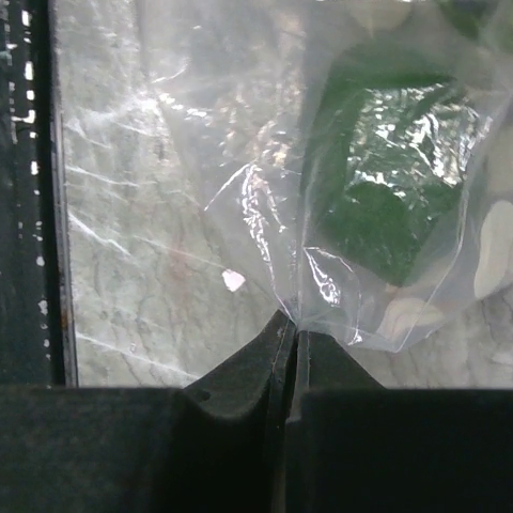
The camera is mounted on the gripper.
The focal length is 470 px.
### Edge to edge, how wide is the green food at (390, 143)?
About 7 centimetres

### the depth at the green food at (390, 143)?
About 18 centimetres

